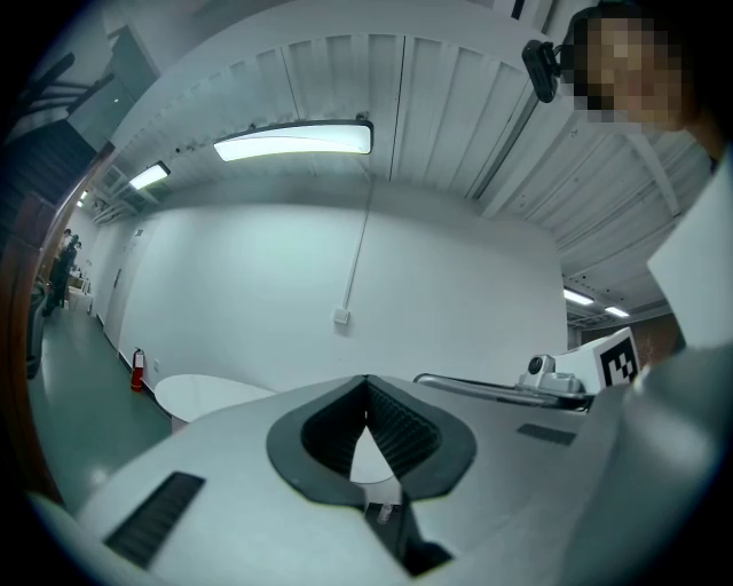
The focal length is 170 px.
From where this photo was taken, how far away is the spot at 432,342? Close to 103.3 cm.
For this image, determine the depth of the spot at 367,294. About 111.8 cm.
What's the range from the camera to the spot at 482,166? Maybe 107.2 cm.
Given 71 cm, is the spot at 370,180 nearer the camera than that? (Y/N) N
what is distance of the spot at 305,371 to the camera That's 97.7 cm.
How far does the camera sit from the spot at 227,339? The spot at 227,339 sits about 102.2 cm away.
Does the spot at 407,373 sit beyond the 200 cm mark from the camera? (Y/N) N
